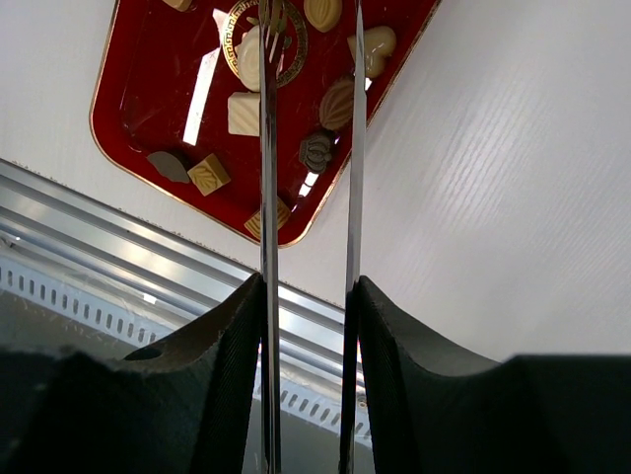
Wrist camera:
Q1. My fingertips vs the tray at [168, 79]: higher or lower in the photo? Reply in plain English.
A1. The fingertips are lower in the photo.

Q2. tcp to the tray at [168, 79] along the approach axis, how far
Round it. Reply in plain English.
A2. About 0.16m along the axis.

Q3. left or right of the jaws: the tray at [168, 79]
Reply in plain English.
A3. My answer: left.

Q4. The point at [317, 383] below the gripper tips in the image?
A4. Yes.

